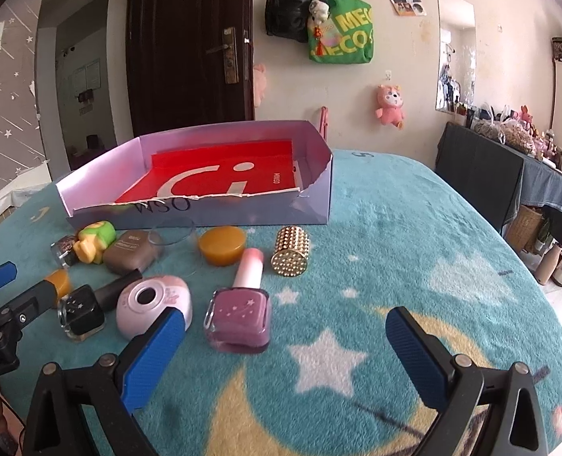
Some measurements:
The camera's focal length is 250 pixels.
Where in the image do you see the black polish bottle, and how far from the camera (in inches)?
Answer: (84,313), 4 inches
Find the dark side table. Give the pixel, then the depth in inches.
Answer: (482,173), 33 inches
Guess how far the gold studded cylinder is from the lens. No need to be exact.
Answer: ~6 inches
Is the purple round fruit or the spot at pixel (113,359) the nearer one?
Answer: I can't tell, because I don't see any purple round fruit.
